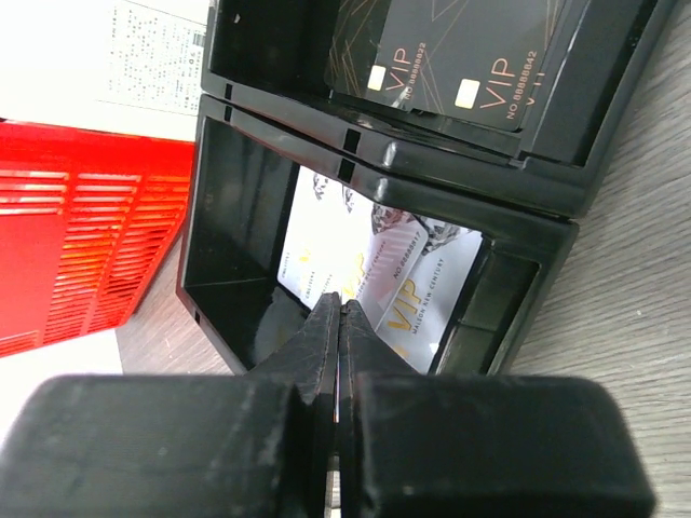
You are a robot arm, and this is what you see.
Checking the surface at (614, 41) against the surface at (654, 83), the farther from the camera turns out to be the surface at (654, 83).
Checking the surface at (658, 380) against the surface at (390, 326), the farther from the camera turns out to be the surface at (390, 326).
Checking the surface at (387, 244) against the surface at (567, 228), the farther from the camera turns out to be the surface at (387, 244).
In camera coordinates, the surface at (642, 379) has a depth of 0.14 m.
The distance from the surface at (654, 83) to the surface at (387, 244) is 0.11 m.
